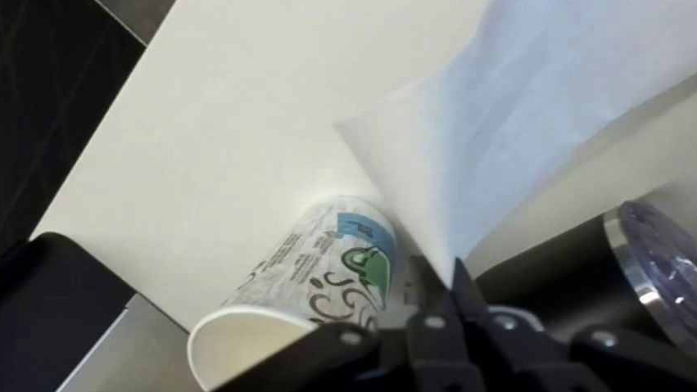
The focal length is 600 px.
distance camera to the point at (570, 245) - 10.3 inches.
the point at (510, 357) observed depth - 4.5 inches.
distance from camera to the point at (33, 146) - 68.5 inches.
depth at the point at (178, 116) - 13.6 inches.
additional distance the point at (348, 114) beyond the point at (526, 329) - 7.3 inches.
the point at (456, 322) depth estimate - 5.1 inches.
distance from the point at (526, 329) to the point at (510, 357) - 0.6 inches.
